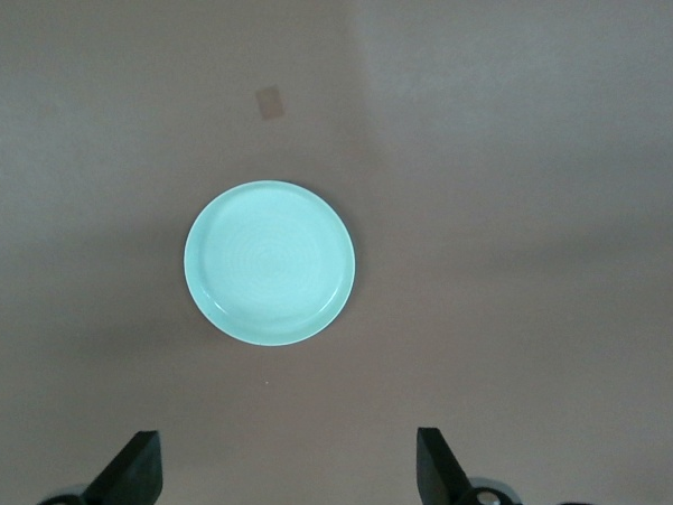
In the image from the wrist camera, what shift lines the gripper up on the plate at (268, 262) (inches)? 1.8 inches left and 1.8 inches up
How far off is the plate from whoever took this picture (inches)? 19.0 inches
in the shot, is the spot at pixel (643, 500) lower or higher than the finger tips lower
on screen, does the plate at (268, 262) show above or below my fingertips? above
